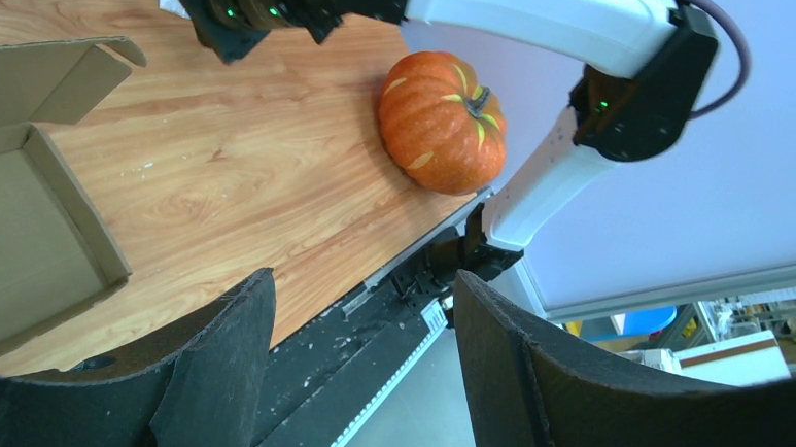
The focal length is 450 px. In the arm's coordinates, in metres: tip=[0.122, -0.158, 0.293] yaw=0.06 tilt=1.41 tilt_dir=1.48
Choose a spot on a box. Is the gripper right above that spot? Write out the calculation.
Box: at (24, 262)
Spot straight below the gripper: (104, 365)
Gap right in the picture ≈ -0.072 m
Gap up in the picture ≈ 0.064 m
Picture right, in the arm's axes = (cos(yaw), sin(yaw)) = (cos(0.06), sin(0.06)) = (0.998, 0.060)
Picture up, in the arm's axes = (-sin(yaw), cos(yaw)) = (-0.060, 0.998)
Move = gap right * picture right + gap up * picture up = -0.072 * (0.998, 0.060) + 0.064 * (-0.060, 0.998) = (-0.076, 0.060) m
New position = tip + move = (0.122, -0.158) + (-0.076, 0.060) = (0.046, -0.098) m
Distance to move = sqrt((-0.076)^2 + 0.060^2) = 0.097 m
Lined up (within 0.02 m)? 0.097 >= 0.02, so no
